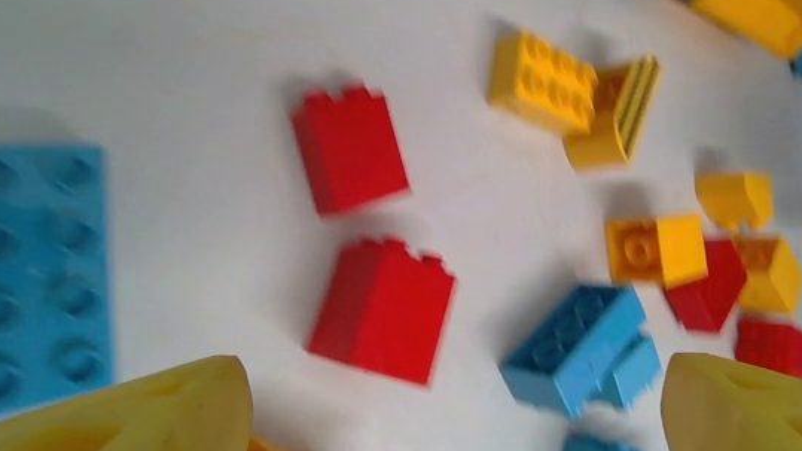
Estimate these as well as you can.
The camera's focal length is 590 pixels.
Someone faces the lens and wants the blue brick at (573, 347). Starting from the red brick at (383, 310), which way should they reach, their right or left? left
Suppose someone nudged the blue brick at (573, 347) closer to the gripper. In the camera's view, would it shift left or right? left
